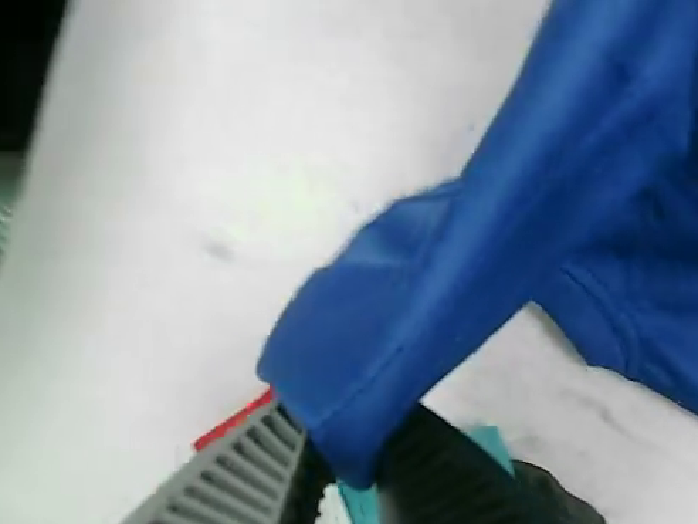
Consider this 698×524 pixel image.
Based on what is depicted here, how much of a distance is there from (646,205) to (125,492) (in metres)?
0.346

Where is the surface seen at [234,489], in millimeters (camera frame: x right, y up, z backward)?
(-16, -33, -94)

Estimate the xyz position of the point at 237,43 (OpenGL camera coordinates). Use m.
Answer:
(-0.055, 0.108, -0.321)

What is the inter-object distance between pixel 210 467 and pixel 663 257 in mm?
202

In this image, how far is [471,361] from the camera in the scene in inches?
11.26

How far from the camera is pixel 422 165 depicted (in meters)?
0.285

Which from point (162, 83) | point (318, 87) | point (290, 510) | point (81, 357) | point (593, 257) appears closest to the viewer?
point (290, 510)

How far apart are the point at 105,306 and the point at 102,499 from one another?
128mm

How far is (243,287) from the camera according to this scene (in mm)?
342

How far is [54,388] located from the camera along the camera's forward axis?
423 millimetres

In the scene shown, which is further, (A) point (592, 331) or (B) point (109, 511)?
(B) point (109, 511)

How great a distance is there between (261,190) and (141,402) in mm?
156

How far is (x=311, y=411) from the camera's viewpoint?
110 millimetres

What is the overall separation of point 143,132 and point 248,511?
0.303 m

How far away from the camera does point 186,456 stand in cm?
37.9

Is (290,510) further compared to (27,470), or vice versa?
(27,470)

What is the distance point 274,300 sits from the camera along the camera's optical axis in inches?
13.13

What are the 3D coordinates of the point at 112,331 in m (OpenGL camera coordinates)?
(-0.141, -0.042, -0.392)

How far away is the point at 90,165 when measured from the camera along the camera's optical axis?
379mm

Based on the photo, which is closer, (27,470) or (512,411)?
(512,411)

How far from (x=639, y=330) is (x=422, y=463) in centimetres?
17.4

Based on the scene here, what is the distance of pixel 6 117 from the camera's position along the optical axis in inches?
21.22

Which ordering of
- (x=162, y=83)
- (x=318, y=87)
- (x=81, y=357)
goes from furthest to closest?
(x=81, y=357)
(x=162, y=83)
(x=318, y=87)
